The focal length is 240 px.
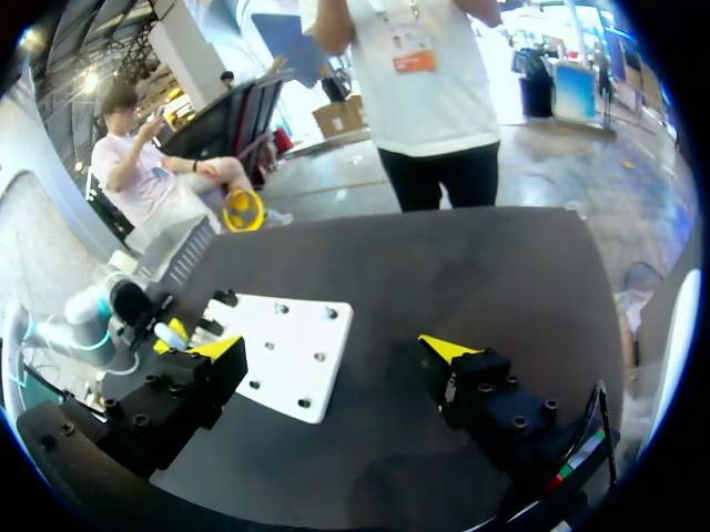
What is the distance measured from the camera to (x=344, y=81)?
2343mm

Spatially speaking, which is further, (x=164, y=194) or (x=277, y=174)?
(x=277, y=174)

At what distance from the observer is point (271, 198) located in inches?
94.84

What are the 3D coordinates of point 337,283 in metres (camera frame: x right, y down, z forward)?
(-0.005, 0.036, 0.343)

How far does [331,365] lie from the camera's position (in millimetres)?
253

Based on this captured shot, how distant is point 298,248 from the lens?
43.2 cm

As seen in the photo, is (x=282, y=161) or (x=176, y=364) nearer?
(x=176, y=364)

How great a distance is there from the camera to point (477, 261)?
27.2 cm

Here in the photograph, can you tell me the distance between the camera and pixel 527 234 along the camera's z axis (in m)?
0.256

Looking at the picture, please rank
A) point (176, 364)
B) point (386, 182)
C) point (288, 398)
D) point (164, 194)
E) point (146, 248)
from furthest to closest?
point (386, 182) > point (164, 194) > point (146, 248) > point (288, 398) > point (176, 364)

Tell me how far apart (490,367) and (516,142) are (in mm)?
2476

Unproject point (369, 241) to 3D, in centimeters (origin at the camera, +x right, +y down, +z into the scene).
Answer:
(4.6, -2.9, 37.6)

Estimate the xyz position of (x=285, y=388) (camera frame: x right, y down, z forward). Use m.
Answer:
(-0.068, 0.159, 0.251)

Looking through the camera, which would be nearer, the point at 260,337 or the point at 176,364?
the point at 176,364

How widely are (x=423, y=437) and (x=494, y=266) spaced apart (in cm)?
21.9

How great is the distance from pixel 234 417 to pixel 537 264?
454 millimetres

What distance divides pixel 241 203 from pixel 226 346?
126.3 centimetres

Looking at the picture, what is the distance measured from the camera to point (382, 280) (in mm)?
316

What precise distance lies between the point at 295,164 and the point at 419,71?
2.769m

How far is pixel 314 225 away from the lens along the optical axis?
463 mm

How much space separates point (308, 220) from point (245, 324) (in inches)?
60.75

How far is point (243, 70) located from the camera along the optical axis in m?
2.320

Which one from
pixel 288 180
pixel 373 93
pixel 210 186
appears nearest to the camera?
pixel 373 93
